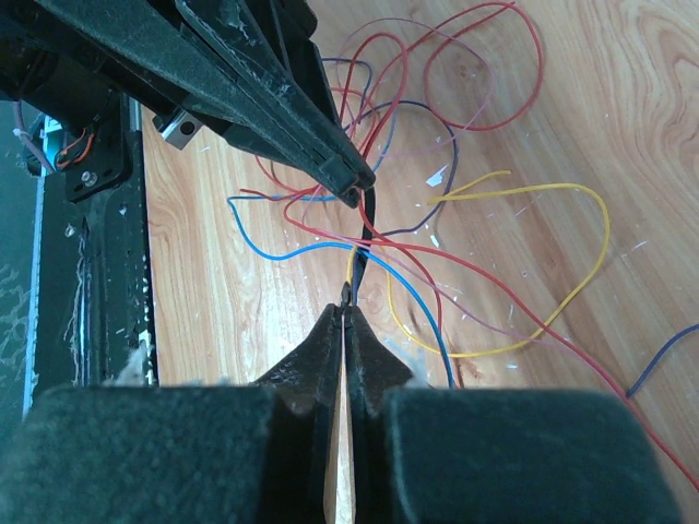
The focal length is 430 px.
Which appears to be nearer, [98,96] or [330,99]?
[330,99]

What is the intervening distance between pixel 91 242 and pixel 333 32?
0.900 ft

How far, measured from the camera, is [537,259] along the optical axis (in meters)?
0.232

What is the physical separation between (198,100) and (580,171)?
20.5 cm

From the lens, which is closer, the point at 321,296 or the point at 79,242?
the point at 321,296

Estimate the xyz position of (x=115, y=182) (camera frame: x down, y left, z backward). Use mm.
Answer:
(-69, 208, -380)

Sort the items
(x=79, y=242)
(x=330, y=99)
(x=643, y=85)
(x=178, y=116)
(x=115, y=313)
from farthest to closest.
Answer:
1. (x=79, y=242)
2. (x=115, y=313)
3. (x=643, y=85)
4. (x=178, y=116)
5. (x=330, y=99)

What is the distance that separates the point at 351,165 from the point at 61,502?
104mm

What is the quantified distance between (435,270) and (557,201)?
78 millimetres

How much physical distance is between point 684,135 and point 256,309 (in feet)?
0.882

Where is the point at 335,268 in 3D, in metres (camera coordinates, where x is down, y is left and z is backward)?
(0.006, 0.007, -0.275)

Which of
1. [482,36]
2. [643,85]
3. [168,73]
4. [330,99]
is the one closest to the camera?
[168,73]

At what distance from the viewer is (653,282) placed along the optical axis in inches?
8.24

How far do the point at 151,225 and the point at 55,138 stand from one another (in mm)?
205

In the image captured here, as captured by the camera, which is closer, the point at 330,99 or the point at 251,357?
the point at 330,99

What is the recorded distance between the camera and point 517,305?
0.751 ft

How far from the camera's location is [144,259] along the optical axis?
343 mm

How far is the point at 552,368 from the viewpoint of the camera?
8.42 inches

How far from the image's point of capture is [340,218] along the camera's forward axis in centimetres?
28.5

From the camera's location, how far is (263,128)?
0.391 feet

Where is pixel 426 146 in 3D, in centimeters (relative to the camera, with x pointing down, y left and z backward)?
(-7.4, -5.2, -27.9)

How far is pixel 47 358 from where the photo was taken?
34.6 cm

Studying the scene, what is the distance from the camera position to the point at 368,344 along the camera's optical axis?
10.2 cm
